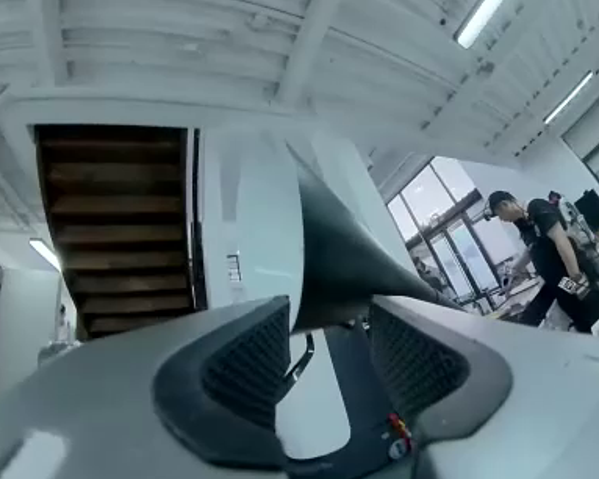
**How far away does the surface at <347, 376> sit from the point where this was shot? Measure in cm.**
about 135.3 cm

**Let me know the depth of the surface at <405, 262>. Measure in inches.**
about 50.1 in

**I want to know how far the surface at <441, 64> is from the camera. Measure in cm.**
about 157.7 cm

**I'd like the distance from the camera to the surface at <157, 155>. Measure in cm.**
about 170.1 cm

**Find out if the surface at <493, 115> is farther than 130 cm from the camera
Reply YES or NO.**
YES

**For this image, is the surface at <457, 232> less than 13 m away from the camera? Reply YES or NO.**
YES

